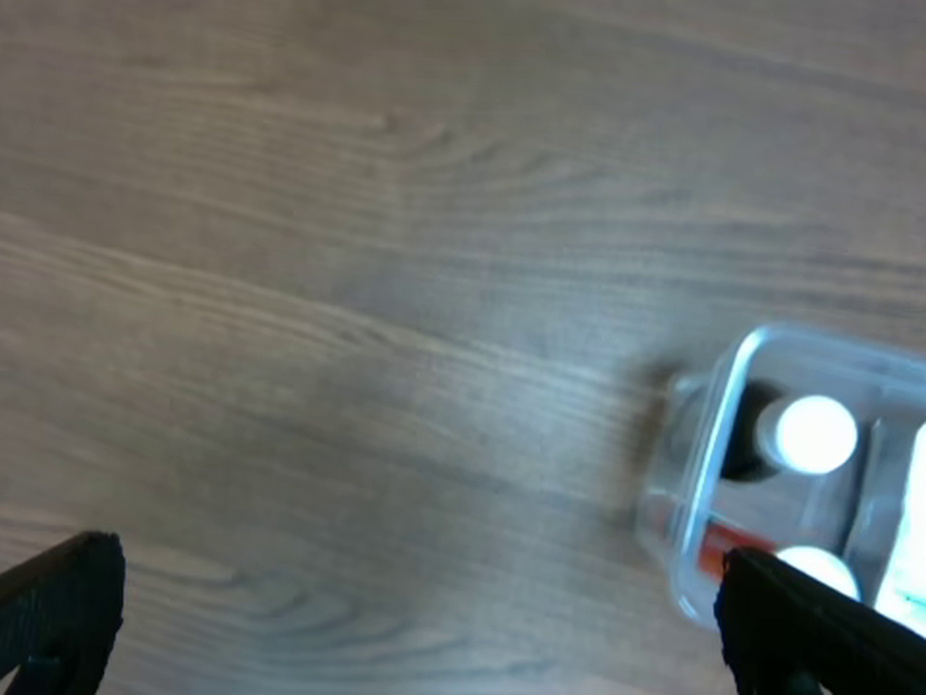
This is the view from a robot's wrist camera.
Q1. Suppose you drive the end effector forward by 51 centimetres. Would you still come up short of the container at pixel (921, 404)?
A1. No.

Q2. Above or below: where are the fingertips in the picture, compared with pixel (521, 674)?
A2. Above.

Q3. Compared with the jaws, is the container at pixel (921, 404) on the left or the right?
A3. Right.

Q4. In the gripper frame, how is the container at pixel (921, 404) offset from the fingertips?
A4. Right by 28.5 centimetres; down by 11.1 centimetres; forward by 23.3 centimetres.

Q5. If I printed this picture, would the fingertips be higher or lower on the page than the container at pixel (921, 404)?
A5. Lower.

